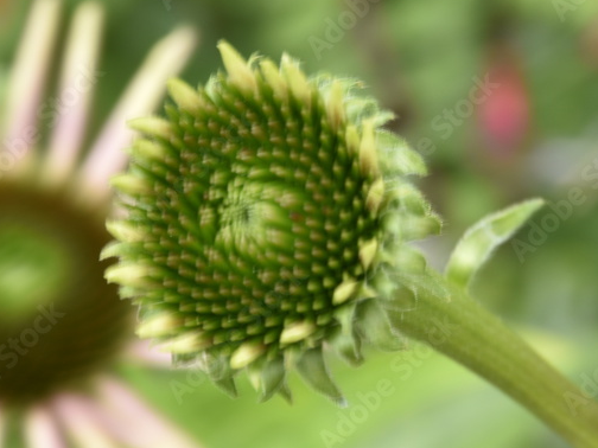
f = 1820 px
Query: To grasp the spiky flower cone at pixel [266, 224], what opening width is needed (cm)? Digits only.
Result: 2.7
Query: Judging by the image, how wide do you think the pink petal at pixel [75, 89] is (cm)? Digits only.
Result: 0.4
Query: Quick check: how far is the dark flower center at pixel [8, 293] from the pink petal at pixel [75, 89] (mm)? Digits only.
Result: 27
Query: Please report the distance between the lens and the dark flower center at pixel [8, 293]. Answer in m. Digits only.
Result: 0.223
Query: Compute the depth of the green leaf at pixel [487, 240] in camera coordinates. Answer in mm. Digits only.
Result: 148
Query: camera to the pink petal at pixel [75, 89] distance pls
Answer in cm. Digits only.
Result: 22.9
